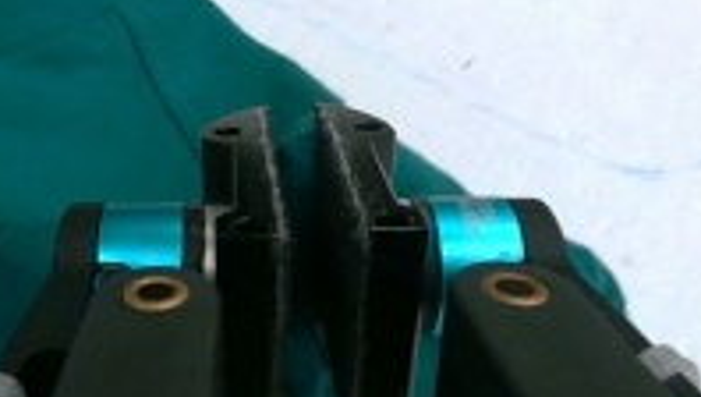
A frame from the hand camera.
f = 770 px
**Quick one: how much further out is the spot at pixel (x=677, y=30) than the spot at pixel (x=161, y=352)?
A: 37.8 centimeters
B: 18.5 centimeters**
B

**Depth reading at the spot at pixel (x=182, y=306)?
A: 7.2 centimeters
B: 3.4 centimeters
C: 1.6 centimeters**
A

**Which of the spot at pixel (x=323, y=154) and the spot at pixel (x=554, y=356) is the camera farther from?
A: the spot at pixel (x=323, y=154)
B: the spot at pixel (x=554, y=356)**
A

